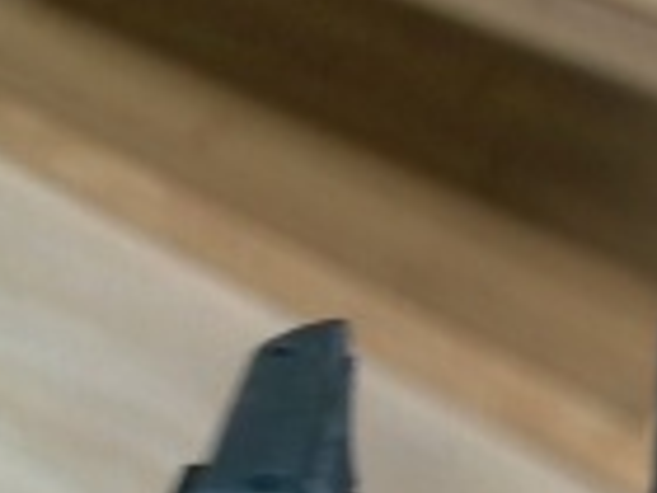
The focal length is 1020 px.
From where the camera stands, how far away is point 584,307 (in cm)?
34.1

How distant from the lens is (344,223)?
375 mm

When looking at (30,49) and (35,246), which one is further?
(30,49)

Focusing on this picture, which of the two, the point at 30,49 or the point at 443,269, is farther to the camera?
the point at 30,49

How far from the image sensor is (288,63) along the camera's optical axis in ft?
1.42

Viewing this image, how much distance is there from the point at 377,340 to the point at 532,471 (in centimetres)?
6.8

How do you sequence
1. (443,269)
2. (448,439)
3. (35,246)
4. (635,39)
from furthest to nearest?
(635,39) > (35,246) > (443,269) > (448,439)

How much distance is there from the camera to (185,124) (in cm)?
41.3

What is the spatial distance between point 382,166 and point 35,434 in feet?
0.52

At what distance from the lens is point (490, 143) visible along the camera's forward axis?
39.4cm

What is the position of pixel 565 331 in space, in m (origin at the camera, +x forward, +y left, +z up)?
(0.336, -0.080, -0.028)

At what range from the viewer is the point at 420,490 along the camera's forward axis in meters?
0.31

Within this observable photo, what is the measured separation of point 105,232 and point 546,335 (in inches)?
6.53

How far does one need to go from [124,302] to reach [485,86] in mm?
166

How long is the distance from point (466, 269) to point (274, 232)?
0.234 ft

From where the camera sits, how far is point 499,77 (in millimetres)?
417

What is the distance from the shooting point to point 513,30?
434 mm

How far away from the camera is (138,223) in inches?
15.16

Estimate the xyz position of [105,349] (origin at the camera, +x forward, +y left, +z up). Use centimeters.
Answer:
(35.3, 7.5, -3.5)

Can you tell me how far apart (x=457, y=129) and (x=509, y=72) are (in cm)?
3.9

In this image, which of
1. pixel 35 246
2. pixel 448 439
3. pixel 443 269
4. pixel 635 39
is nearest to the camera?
pixel 448 439

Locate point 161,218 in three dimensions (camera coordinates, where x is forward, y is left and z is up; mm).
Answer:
(383, 60, 10)

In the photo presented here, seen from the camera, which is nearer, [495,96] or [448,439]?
[448,439]
